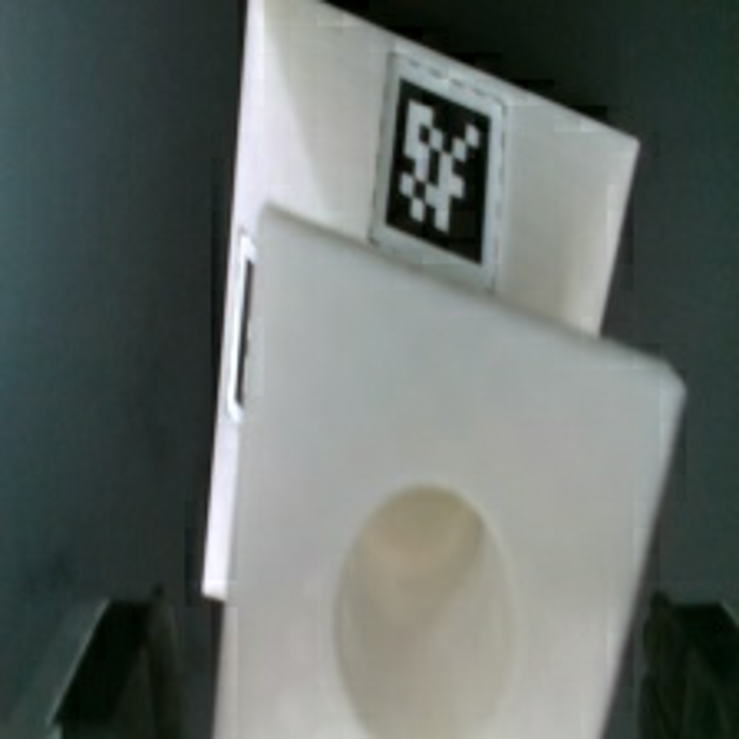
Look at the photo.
Find the difference in distance from the camera, the tag at (447,160) versus the spot at (440,344).
Answer: 42 millimeters
Which has the larger distance to the camera, the spot at (668,127) or the spot at (390,328)?
Answer: the spot at (668,127)
Checking: how far is the spot at (110,536) from my camera right now?
Answer: 144 millimeters
Depth of the spot at (199,285) from the viewer?
Answer: 132 millimeters
